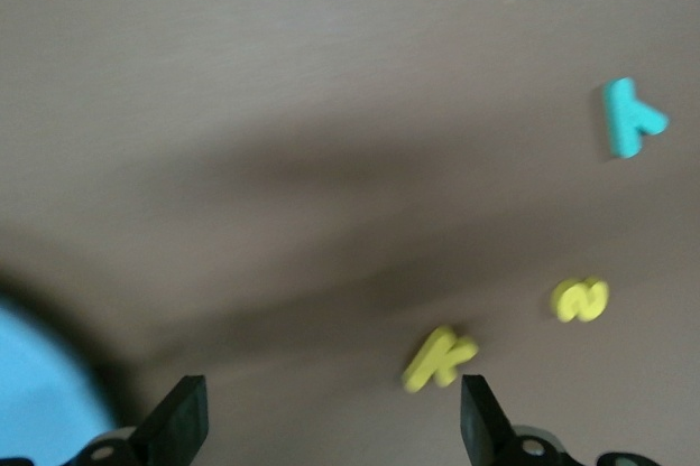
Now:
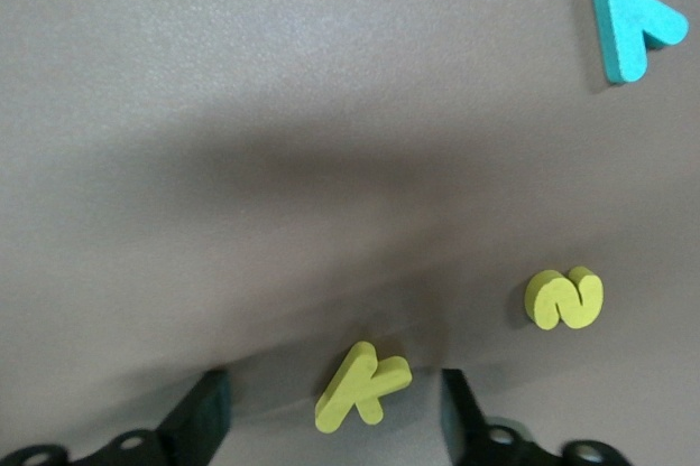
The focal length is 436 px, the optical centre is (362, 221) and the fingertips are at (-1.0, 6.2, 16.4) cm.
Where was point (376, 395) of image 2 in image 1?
[450, 364]
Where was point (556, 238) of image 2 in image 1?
[576, 255]
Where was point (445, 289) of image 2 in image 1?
[500, 291]
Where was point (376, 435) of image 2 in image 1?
[445, 393]
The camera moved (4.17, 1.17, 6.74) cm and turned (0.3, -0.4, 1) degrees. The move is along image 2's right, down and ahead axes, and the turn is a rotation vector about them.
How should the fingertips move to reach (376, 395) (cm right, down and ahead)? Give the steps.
In image 1: (450, 364)
Lens distortion: small
With the camera's turn undone = (450, 364) rotated by (-0.3, 0.4, -1) degrees = (456, 365)
Parallax in x = 456 - 376 = 80 px
Pixels from centre = 456 - 362 = 94 px
Depth = (focal length * move right - pixels from centre * move ahead) / parallax = (436 * 4.17 - 94 * 6.74) / 80 = (1818.12 - 633.56) / 80 = 1184.56 / 80 = 14.8 cm
Right of the camera = (x - centre x) * depth / focal length = (376 - 362) * 14.8 / 436 = 0.5 cm
Down from the camera = (y - centre y) * depth / focal length = (395 - 221) * 14.8 / 436 = 5.9 cm
Offset = (right, down, depth) - fingertips = (0.5, 5.9, 14.8) - (-1.0, 6.2, 16.4) = (1.5, -0.3, -1.6) cm
If I closed now, would that point be between the fingertips? yes
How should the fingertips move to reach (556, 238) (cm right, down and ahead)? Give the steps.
In image 1: (576, 255)
Lens distortion: small
With the camera's turn undone = (576, 255) rotated by (-0.3, 0.4, -1) degrees = (580, 254)
Parallax in x = 580 - 556 = 24 px
Pixels from centre = 580 - 362 = 218 px
Depth = (focal length * move right - pixels from centre * move ahead) / parallax = (436 * 4.17 - 218 * 6.74) / 24 = (1818.12 - 1469.32) / 24 = 348.8 / 24 = 14.5 cm
Right of the camera = (x - centre x) * depth / focal length = (556 - 362) * 14.5 / 436 = 6.5 cm
Down from the camera = (y - centre y) * depth / focal length = (238 - 221) * 14.5 / 436 = 0.6 cm
Offset = (right, down, depth) - fingertips = (6.5, 0.6, 14.5) - (-1.0, 6.2, 16.4) = (7.5, -5.6, -1.9) cm
If I closed now, would that point be between the fingertips? no
